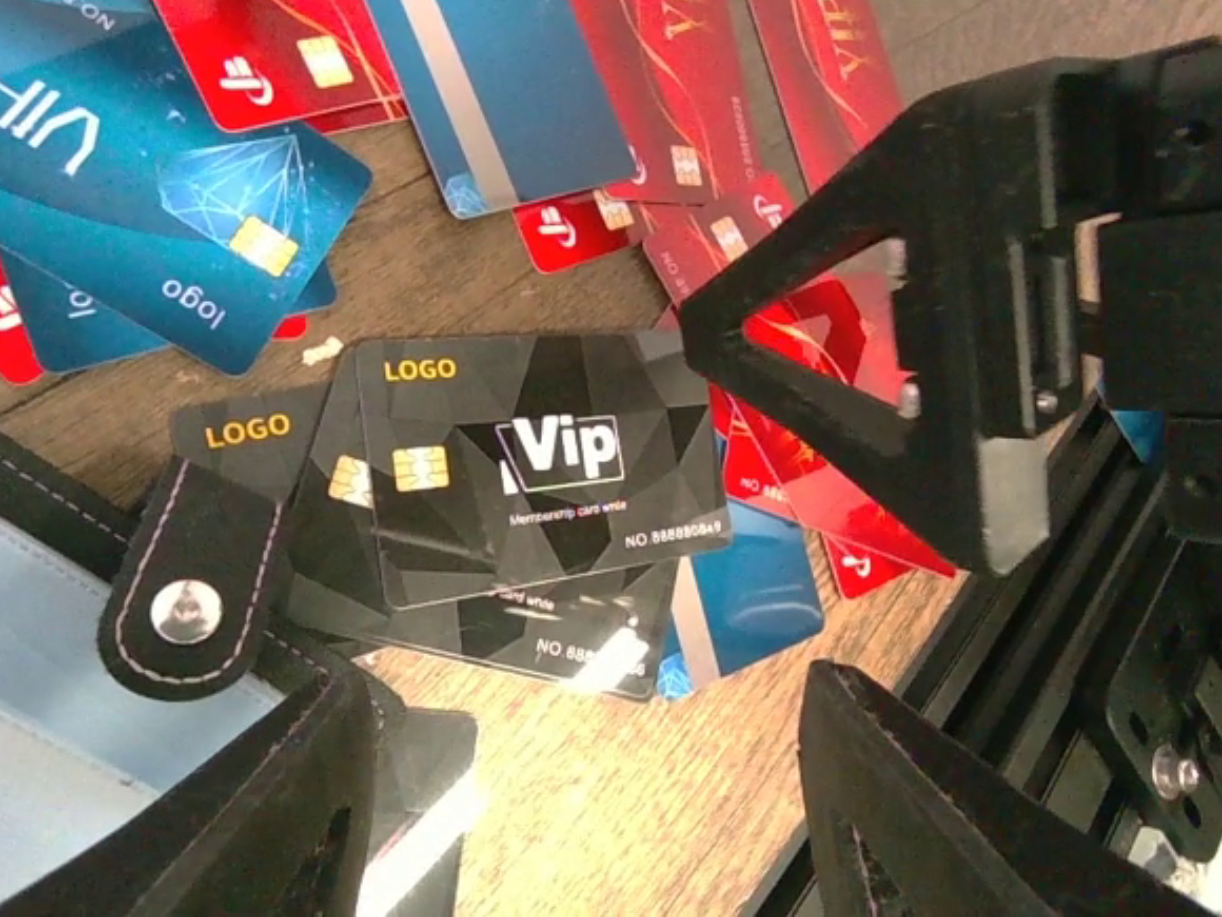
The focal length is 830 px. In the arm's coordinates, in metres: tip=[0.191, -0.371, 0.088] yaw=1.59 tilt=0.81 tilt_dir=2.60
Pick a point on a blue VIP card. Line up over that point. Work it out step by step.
Blue VIP card: pixel (57, 131)
Spot straight below the gripper: (399, 676)
Offset right in the picture: about -0.067 m
Offset up in the picture: about 0.097 m
Picture right, in the arm's axes = (cos(yaw), sin(yaw)) = (cos(1.59), sin(1.59)) = (-0.019, 1.000)
Picture up, in the arm's axes = (-sin(yaw), cos(yaw)) = (-1.000, -0.019)
Move = offset right * picture right + offset up * picture up = -0.067 * (-0.019, 1.000) + 0.097 * (-1.000, -0.019) = (-0.096, -0.069) m
Target = tip + move = (0.191, -0.371) + (-0.096, -0.069) = (0.095, -0.440) m
Distance to move = sqrt((-0.096)^2 + (-0.069)^2) = 0.118 m
Already lined up (within 0.02 m)? 0.118 >= 0.02, so no
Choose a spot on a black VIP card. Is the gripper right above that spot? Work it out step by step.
Black VIP card: pixel (529, 458)
Spot straight below the gripper: (399, 676)
Offset right in the picture: about 0.027 m
Offset up in the picture: about 0.044 m
Picture right, in the arm's axes = (cos(yaw), sin(yaw)) = (cos(1.59), sin(1.59)) = (-0.019, 1.000)
Picture up, in the arm's axes = (-sin(yaw), cos(yaw)) = (-1.000, -0.019)
Move = offset right * picture right + offset up * picture up = 0.027 * (-0.019, 1.000) + 0.044 * (-1.000, -0.019) = (-0.045, 0.026) m
Target = tip + move = (0.191, -0.371) + (-0.045, 0.026) = (0.146, -0.345) m
Distance to move = sqrt((-0.045)^2 + 0.026^2) = 0.052 m
Lined up (within 0.02 m)? 0.052 >= 0.02, so no
